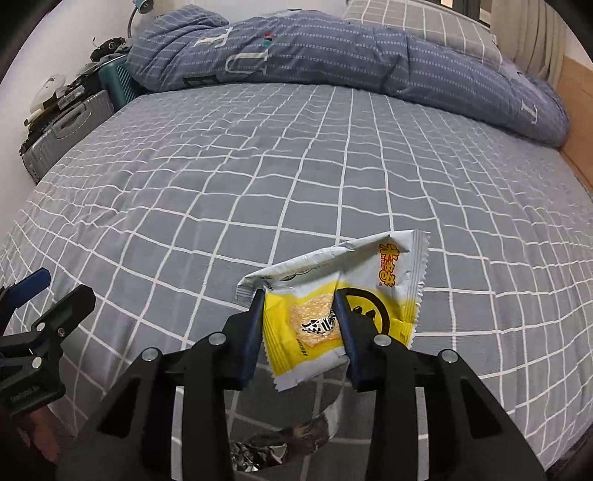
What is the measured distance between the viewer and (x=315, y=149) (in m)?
0.284

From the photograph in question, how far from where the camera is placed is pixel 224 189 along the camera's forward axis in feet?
0.757

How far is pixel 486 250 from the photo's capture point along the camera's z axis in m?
0.178

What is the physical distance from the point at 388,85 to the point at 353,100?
160mm

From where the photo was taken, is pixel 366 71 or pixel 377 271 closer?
pixel 377 271

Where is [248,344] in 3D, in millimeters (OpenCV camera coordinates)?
(-19, 37, 74)

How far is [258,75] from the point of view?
0.555 m

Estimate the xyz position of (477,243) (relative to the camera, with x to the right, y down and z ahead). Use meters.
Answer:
(0.181, 0.002, 0.184)

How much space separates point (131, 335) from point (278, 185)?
0.200 metres

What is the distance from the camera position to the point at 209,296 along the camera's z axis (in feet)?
0.518

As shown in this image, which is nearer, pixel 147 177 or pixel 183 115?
pixel 147 177

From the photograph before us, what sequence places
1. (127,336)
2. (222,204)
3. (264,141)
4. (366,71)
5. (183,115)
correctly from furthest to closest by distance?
(366,71) > (183,115) > (264,141) > (222,204) > (127,336)

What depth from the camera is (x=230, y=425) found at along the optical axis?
0.098 metres

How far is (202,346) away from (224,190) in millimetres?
191

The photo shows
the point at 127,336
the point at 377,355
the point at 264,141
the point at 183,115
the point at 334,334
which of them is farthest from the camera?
the point at 183,115

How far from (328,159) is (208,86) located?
2.131ft

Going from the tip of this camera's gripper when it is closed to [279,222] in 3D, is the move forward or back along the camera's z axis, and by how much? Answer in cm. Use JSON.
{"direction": "forward", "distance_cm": 7.1}

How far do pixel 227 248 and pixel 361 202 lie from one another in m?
0.132

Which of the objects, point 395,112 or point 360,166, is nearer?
point 360,166

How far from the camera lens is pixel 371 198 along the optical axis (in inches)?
8.64

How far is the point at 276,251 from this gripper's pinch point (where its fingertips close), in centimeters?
6.3

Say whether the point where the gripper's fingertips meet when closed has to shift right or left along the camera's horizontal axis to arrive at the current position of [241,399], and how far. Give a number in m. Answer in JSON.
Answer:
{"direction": "left", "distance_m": 0.038}

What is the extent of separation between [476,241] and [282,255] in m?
0.196

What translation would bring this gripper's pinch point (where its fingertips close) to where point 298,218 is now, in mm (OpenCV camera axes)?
(-4, -57, 73)

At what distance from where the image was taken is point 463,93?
429 millimetres

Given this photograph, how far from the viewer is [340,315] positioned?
0.095 m

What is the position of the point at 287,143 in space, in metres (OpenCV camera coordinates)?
(-0.021, -0.137, 0.299)
